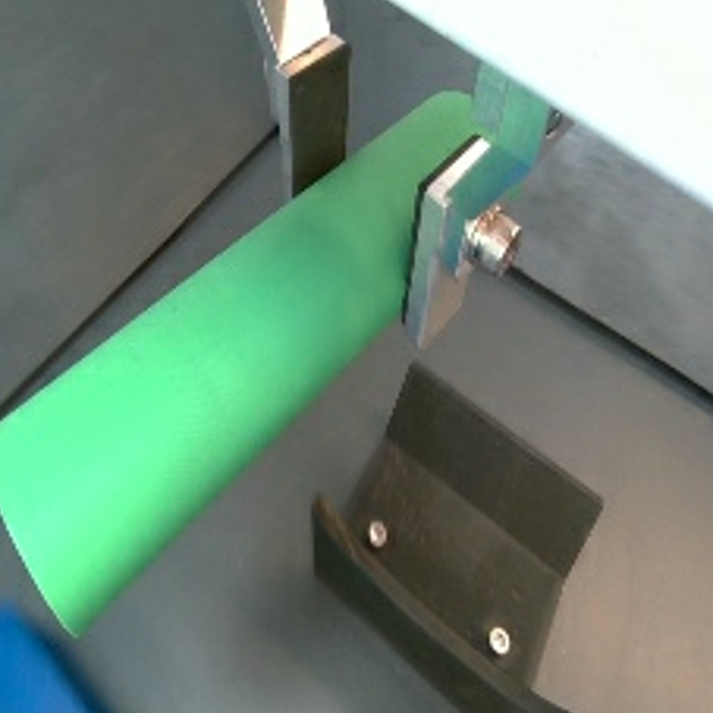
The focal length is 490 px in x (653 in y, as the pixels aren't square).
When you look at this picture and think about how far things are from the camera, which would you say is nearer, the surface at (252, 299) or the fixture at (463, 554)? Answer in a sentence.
The closer one is the surface at (252, 299).

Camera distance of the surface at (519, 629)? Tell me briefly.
267 millimetres from the camera.

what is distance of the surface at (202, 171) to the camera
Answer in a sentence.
It's about 395 millimetres away.

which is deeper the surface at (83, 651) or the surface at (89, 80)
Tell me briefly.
the surface at (89, 80)

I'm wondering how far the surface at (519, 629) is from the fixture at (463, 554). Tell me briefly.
approx 40 millimetres

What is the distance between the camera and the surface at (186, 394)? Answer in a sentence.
It's roughly 111 millimetres from the lens.

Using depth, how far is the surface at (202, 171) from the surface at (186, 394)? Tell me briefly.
Close to 321 millimetres.

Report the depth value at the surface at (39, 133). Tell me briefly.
Roughly 317 millimetres from the viewpoint.

